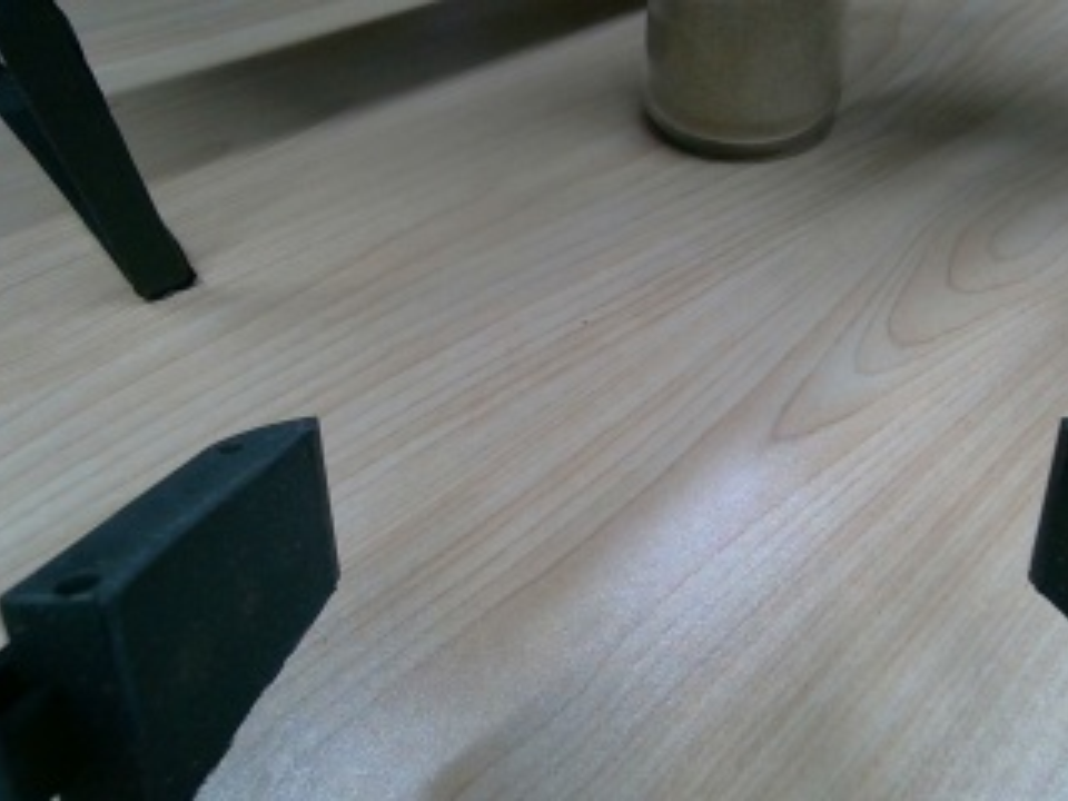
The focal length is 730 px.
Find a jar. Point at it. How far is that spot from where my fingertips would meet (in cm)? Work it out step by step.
Where the fingertips would meet: pixel (669, 449), depth ≈ 11.4 cm
Jar: pixel (745, 65), depth ≈ 15.6 cm
Ahead = object depth - fingertip depth = 15.6 - 11.4 = 4.2 cm
Right of the fingertips ≈ 2.0 cm
Down from the fingertips ≈ -8.0 cm
Total distance = sqrt(ahead^2 + right^2 + down^2) = sqrt(4.2^2 + 2.0^2 + (-8.0)^2) = 9.3 cm
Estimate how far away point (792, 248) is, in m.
0.15
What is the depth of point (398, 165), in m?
0.17
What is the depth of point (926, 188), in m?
0.17
